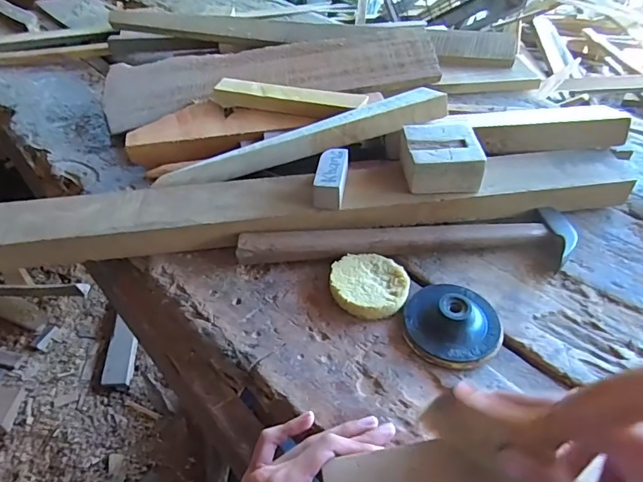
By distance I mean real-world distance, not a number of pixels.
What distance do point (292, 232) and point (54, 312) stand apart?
1080 millimetres

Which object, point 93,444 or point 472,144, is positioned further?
point 93,444

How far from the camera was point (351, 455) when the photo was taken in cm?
31.9

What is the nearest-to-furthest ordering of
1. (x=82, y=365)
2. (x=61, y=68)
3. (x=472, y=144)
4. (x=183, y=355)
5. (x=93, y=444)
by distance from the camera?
(x=183, y=355) → (x=472, y=144) → (x=61, y=68) → (x=93, y=444) → (x=82, y=365)

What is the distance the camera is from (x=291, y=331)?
1.427 ft

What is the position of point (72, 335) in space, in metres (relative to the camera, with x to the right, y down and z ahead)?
(-0.680, 0.257, 1.249)

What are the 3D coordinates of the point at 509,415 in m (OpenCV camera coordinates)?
(0.105, 0.097, 0.255)

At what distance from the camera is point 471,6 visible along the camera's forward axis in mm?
1621

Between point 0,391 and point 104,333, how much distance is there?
25.7cm

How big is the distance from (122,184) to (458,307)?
451 mm

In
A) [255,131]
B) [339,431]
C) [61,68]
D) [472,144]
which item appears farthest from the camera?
[61,68]

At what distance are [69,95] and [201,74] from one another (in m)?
0.25

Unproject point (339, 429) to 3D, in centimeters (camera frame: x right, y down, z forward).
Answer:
(1.4, 14.6, 35.4)

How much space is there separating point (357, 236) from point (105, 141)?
0.43m

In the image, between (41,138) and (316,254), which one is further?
(41,138)

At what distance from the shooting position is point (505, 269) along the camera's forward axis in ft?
1.60

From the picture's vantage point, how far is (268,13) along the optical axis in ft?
3.38

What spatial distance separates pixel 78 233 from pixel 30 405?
34.36 inches

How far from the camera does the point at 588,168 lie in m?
0.54

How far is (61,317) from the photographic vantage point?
1274mm

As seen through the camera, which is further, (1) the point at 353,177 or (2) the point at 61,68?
(2) the point at 61,68

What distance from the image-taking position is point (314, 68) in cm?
73.1

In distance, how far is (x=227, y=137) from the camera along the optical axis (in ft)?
2.00
